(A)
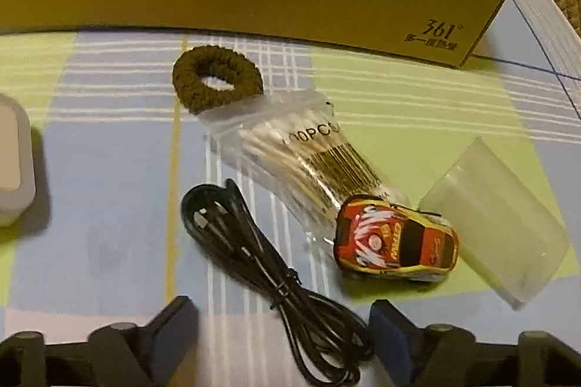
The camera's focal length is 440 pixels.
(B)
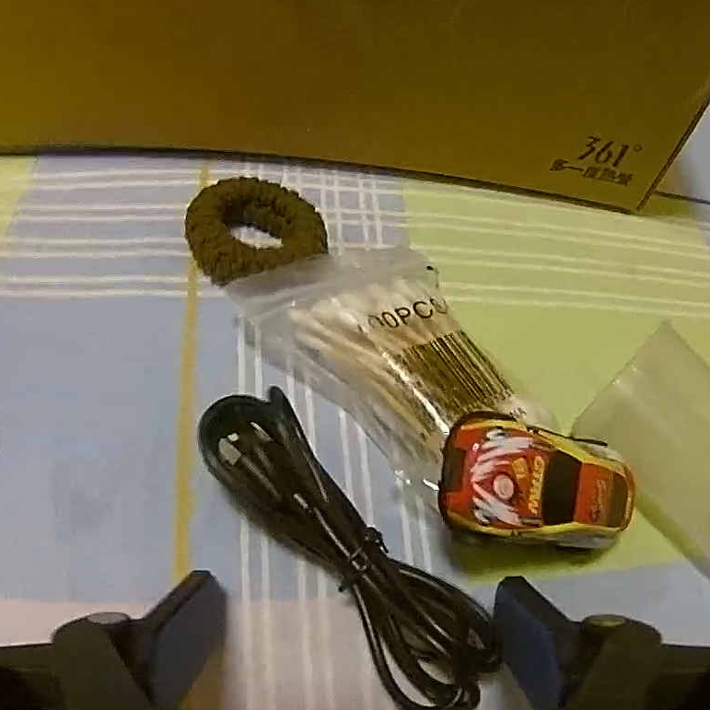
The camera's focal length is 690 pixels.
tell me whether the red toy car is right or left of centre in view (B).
right
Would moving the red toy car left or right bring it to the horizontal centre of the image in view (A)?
left
